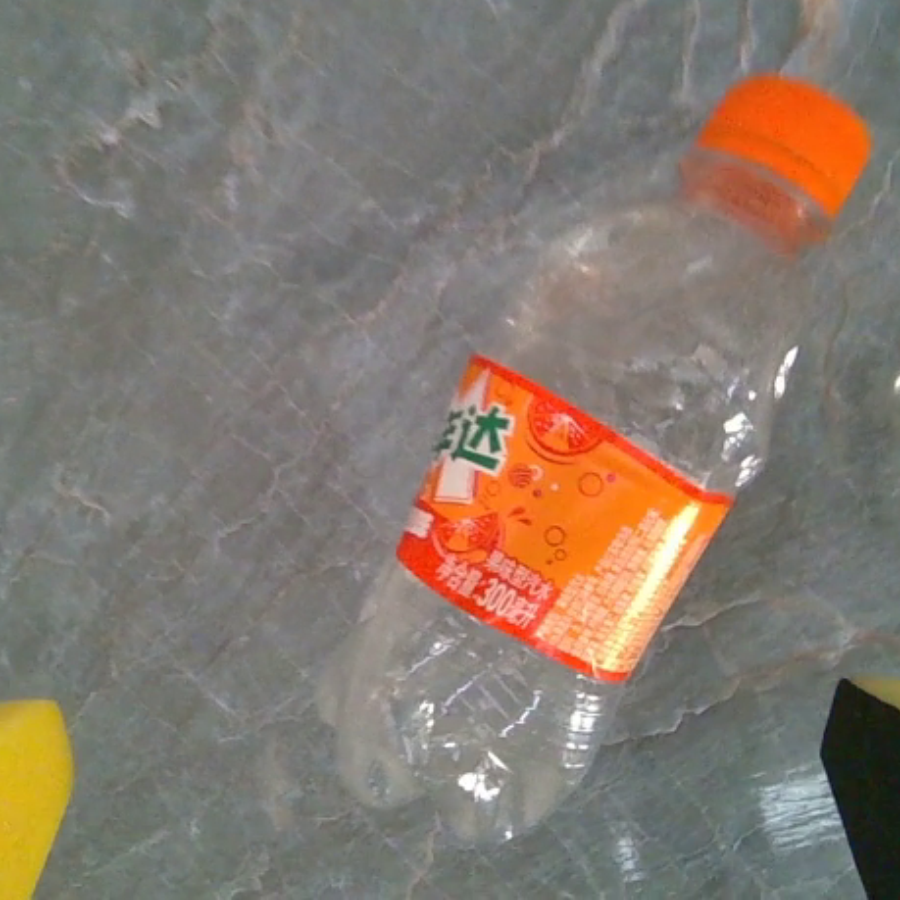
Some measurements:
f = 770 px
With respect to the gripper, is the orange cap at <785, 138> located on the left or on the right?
right
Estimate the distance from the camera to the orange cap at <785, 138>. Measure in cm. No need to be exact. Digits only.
14
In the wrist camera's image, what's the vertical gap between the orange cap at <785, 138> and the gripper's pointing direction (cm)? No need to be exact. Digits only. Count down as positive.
-6
